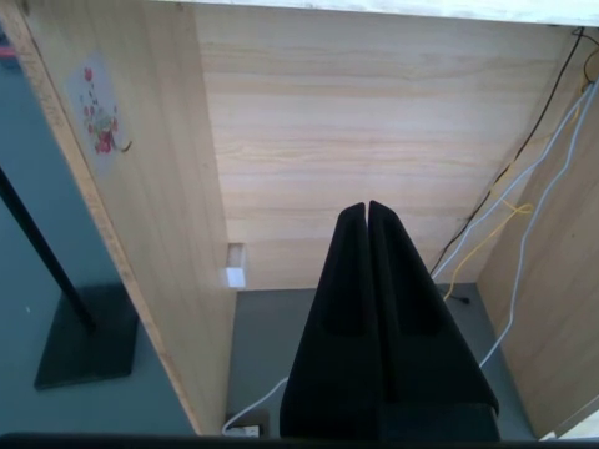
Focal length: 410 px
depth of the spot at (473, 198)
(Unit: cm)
About 99.5 centimeters.
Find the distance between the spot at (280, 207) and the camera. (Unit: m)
About 0.983 meters.
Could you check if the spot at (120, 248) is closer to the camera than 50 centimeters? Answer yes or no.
Yes.
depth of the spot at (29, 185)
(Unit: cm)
About 135.8 centimeters.
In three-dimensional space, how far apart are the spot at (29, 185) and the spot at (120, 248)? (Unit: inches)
About 46.3 inches.
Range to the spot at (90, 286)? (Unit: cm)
About 113.9 centimeters.
